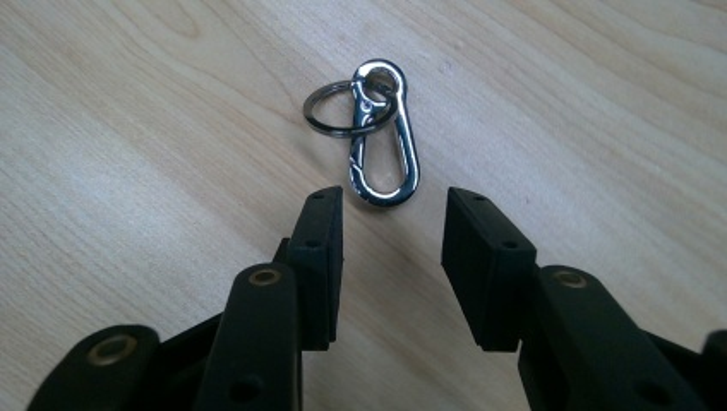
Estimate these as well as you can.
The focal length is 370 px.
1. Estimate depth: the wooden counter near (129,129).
12.3 centimeters from the camera.
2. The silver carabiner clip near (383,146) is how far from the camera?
Approximately 12.8 centimeters.
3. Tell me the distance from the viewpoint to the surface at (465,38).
About 13.3 centimeters.
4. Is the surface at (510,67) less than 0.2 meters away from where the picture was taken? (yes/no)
Yes.
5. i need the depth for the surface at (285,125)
I'd estimate 12.6 centimeters.
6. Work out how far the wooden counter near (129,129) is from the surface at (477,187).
Looks like 11.9 centimeters.
